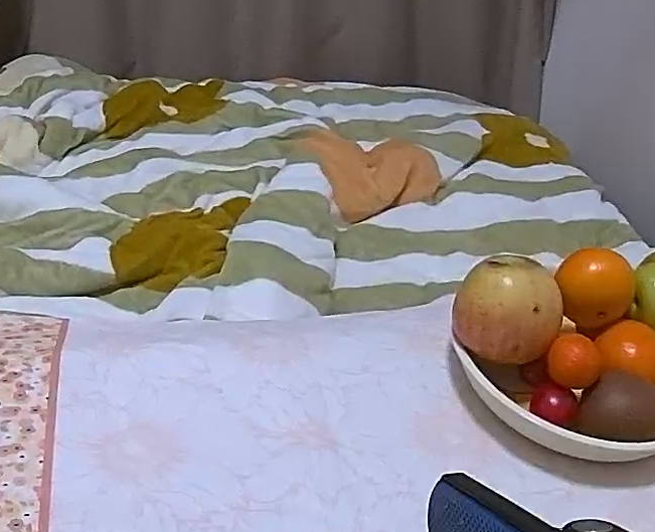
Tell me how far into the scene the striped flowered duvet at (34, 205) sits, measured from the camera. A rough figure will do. 95 centimetres.
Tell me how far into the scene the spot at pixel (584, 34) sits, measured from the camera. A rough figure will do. 140 centimetres.
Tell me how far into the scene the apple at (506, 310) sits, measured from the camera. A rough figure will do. 44 centimetres.
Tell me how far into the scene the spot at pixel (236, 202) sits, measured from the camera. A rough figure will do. 102 centimetres.
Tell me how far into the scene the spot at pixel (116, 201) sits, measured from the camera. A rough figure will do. 102 centimetres.
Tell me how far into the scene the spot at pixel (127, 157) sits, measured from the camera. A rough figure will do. 110 centimetres.
